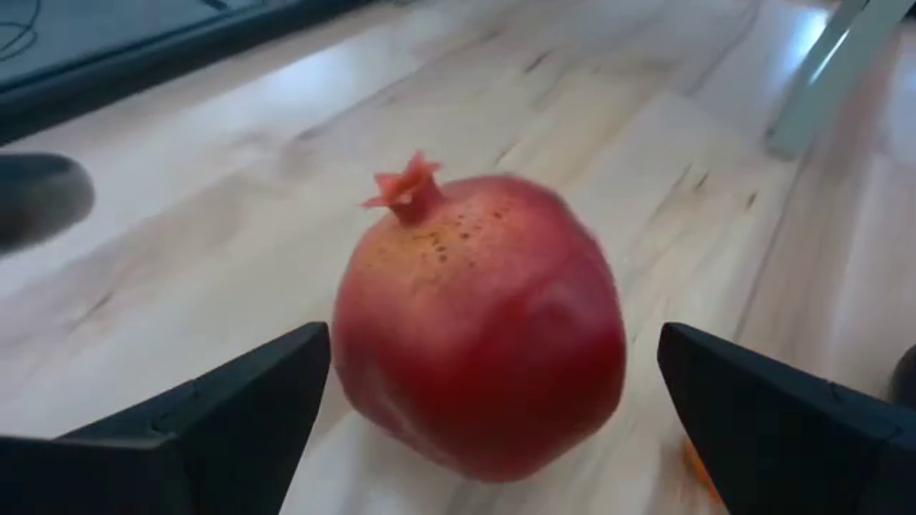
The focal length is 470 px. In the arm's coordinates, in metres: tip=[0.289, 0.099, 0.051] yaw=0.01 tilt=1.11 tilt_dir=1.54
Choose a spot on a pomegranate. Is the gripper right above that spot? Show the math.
Pomegranate: pixel (478, 338)
Spot straight below the gripper: (503, 343)
Error right in the picture ~ -0.008 m
Error up in the picture ~ -0.009 m
Picture right, in the arm's axes = (cos(yaw), sin(yaw)) = (cos(0.01), sin(0.01)) = (1.000, 0.010)
Picture up, in the arm's axes = (-sin(yaw), cos(yaw)) = (-0.010, 1.000)
Move = error right * picture right + error up * picture up = -0.008 * (1.000, 0.010) + (-0.009) * (-0.010, 1.000) = (-0.008, -0.009) m
New position = tip + move = (0.289, 0.099) + (-0.008, -0.009) = (0.281, 0.090) m
Distance to move = sqrt((-0.008)**2 + (-0.009)**2) = 0.012 m
Lined up (within 0.02 m)? 0.012 < 0.02, so yes
